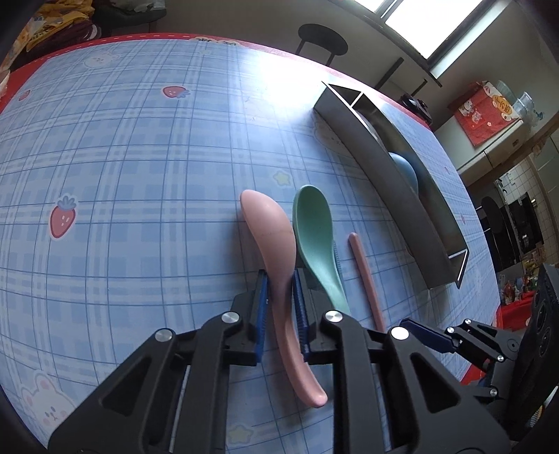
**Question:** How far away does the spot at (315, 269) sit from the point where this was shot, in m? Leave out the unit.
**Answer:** 0.133

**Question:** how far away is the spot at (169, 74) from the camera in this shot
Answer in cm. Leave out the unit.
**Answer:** 17.9

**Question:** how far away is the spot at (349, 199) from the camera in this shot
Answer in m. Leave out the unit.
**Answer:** 0.197

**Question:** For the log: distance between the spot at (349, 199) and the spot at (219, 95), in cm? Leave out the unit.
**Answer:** 17.2

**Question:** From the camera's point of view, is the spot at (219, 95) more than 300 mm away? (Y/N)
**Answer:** N

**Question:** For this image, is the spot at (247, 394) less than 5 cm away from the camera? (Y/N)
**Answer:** N

